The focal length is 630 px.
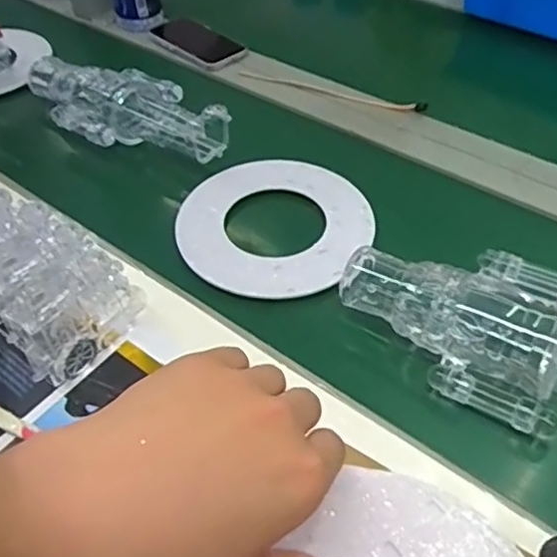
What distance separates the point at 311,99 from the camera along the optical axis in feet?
2.586

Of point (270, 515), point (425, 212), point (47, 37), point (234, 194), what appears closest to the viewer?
point (270, 515)

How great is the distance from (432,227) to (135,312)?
36.2cm

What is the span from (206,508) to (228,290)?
1.138 ft

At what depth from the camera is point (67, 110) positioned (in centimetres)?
72.1

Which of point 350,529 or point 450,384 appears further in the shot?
point 450,384

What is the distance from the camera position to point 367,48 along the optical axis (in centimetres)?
128.6

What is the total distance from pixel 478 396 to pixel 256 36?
1145 millimetres

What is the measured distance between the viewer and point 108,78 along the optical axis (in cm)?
73.1

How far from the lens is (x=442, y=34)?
1047mm

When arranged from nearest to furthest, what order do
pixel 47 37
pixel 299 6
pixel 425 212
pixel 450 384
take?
pixel 450 384 → pixel 425 212 → pixel 47 37 → pixel 299 6

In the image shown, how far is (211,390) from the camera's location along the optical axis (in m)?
0.263

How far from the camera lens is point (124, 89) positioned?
0.715 meters

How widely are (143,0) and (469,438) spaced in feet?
2.423

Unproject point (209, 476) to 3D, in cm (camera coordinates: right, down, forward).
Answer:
(-2.5, 7.3, 24.0)

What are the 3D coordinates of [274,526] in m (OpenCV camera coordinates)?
(-0.001, 0.096, 0.252)

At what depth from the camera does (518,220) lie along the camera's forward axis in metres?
0.683

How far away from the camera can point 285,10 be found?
127.6 cm

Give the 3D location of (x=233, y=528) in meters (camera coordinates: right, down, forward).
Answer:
(-0.017, 0.092, 0.241)

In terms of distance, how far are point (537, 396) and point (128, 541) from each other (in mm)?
357

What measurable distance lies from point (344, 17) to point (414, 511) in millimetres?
1106

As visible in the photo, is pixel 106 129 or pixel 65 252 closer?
pixel 65 252

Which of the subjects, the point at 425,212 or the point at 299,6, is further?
the point at 299,6
